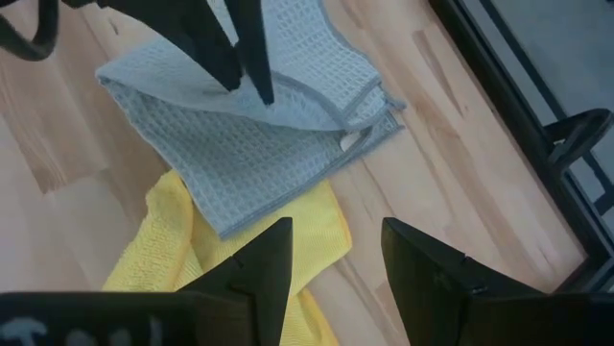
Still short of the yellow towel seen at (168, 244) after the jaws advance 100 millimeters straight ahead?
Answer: No
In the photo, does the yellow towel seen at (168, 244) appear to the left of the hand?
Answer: Yes
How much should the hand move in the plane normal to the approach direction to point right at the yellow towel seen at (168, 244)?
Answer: Left by 102 millimeters; down by 58 millimeters
